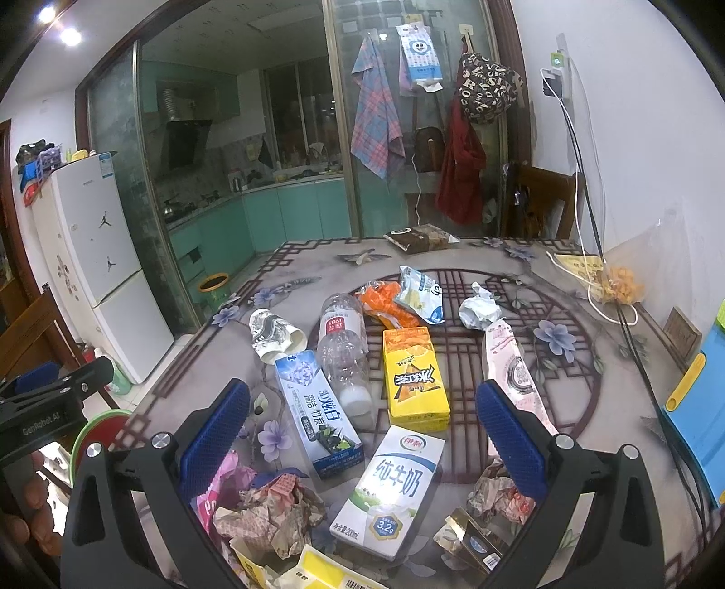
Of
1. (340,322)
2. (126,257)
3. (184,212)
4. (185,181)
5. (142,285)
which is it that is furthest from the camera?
(185,181)

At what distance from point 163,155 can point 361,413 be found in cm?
275.1

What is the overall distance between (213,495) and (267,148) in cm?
344.2

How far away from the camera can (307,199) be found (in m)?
2.543

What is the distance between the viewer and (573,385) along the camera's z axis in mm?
263

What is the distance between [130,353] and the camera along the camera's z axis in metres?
1.278

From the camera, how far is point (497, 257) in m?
0.589

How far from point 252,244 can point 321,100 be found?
1.842m

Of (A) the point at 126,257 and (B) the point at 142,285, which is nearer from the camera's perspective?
(A) the point at 126,257

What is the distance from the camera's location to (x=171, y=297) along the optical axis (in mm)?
1661

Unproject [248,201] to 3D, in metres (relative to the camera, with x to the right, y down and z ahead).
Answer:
(-1.210, -1.095, 2.604)

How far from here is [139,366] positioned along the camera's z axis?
52.65 inches

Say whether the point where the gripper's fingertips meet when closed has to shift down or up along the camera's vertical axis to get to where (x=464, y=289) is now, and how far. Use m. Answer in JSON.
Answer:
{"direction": "up", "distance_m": 0.065}

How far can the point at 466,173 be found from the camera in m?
0.923

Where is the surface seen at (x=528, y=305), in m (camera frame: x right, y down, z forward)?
(0.282, -0.001, 0.416)

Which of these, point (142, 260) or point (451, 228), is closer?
point (451, 228)

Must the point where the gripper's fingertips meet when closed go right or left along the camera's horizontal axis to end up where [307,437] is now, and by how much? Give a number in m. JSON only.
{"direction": "left", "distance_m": 0.050}

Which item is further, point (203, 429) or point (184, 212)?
point (184, 212)

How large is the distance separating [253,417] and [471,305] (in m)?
0.312

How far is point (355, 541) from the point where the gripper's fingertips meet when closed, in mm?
127

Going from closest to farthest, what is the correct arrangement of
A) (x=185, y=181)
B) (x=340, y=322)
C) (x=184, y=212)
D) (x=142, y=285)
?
(x=340, y=322), (x=142, y=285), (x=184, y=212), (x=185, y=181)

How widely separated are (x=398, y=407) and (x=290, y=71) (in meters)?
3.586

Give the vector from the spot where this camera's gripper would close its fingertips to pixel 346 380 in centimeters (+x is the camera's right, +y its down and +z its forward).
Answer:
(-1.8, 4.0, 15.0)

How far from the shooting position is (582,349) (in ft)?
1.008

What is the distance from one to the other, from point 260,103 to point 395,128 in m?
2.663

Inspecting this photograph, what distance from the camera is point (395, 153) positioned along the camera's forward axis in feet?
3.273

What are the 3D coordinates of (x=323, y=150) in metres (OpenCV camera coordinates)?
(-0.428, -1.680, 2.657)
